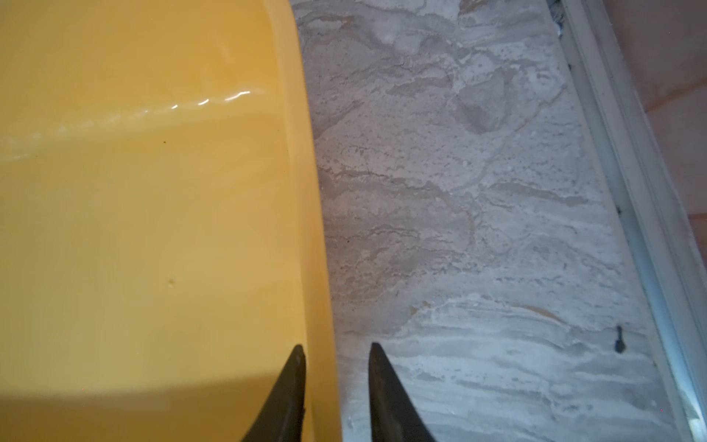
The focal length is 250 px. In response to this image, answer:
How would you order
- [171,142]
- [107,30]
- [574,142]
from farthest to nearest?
[171,142] > [574,142] > [107,30]

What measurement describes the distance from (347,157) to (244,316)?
106 mm

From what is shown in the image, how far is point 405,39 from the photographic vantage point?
0.152 m

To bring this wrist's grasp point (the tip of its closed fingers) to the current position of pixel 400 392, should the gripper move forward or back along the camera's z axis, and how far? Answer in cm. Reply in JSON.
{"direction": "back", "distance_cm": 2.5}

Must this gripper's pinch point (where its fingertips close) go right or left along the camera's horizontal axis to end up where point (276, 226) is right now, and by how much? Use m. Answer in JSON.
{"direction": "left", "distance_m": 0.039}

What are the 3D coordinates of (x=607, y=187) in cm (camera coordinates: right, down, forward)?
(13.8, -1.5, 12.8)

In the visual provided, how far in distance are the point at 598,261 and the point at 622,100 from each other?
0.282 feet

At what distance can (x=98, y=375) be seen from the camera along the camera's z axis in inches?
5.89

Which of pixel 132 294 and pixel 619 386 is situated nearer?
pixel 619 386

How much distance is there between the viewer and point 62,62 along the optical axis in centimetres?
12.0

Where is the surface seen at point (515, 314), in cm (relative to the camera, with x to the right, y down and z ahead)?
(9.1, 4.7, 12.8)

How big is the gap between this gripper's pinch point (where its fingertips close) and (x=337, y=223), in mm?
71

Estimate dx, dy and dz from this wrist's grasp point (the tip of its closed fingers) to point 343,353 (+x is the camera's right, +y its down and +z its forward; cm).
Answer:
(0.1, 2.1, 4.5)

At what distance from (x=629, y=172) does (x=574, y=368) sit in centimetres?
9.9

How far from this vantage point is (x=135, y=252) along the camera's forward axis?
0.495 ft

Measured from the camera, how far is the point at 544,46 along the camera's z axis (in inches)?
5.48

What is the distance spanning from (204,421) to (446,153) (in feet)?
0.653

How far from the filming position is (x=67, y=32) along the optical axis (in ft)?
0.354

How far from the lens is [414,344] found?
0.135 metres

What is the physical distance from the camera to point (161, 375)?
146 mm

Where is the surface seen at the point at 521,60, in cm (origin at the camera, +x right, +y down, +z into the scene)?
(10.3, -8.3, 14.0)

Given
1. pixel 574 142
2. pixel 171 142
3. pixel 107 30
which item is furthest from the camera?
pixel 171 142

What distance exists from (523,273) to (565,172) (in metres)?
0.055

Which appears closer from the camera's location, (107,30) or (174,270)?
(107,30)

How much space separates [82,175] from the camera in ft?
0.516

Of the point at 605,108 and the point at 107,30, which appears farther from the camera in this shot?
the point at 605,108

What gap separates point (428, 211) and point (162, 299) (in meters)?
0.163
